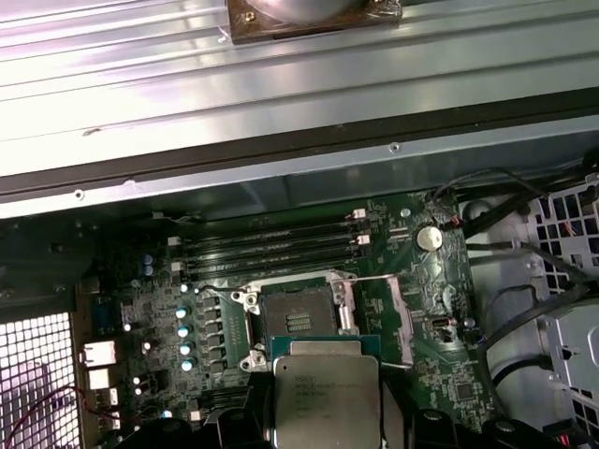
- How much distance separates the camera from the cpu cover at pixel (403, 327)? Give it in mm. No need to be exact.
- 293 mm
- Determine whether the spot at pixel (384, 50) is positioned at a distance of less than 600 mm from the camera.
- Yes
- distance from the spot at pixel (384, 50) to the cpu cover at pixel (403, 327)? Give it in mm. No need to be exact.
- 248 mm
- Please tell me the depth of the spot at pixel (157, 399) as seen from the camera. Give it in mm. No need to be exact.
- 295 mm
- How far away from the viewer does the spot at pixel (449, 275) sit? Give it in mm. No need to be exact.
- 298 mm
